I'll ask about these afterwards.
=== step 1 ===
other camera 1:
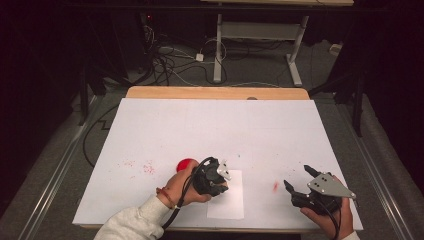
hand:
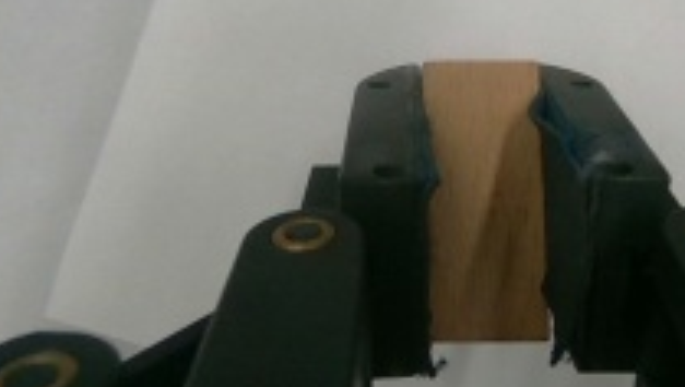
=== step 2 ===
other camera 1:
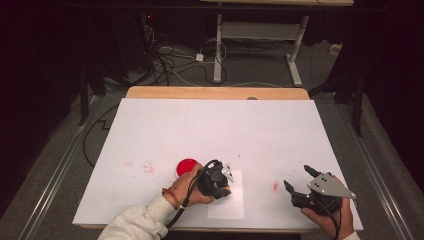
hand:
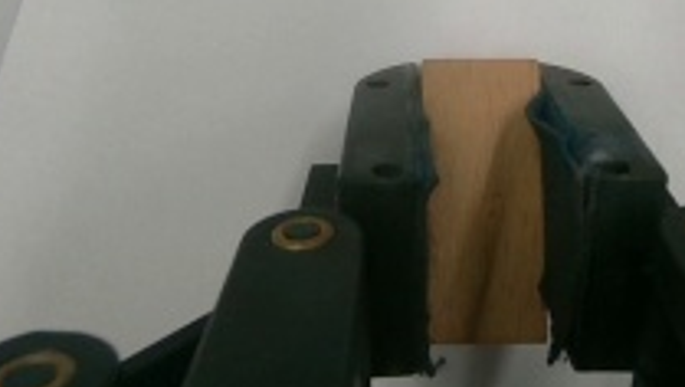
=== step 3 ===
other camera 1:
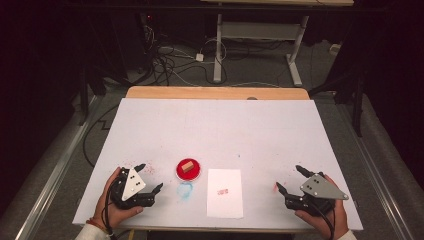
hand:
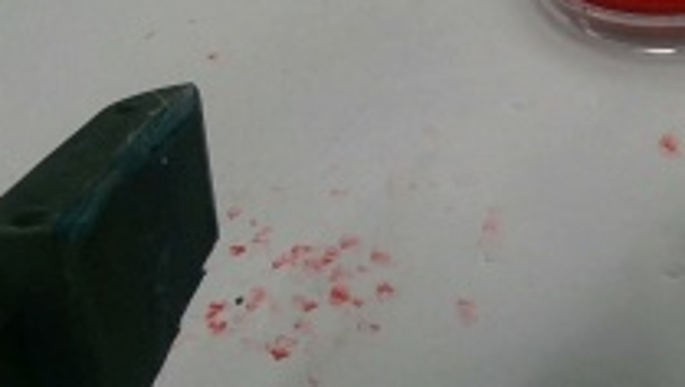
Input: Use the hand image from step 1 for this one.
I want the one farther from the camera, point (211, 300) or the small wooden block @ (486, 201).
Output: Of point (211, 300) and the small wooden block @ (486, 201), the more remote from the camera is point (211, 300).
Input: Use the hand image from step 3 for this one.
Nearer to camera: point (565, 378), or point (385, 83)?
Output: Between point (565, 378) and point (385, 83), the one closer to the camera is point (565, 378).
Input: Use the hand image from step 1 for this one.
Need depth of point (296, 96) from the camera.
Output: Along the camera's viewing axis, point (296, 96) is 14.1 cm out.
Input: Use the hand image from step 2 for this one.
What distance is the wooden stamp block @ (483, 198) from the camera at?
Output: The range from the camera to the wooden stamp block @ (483, 198) is 9.7 cm.
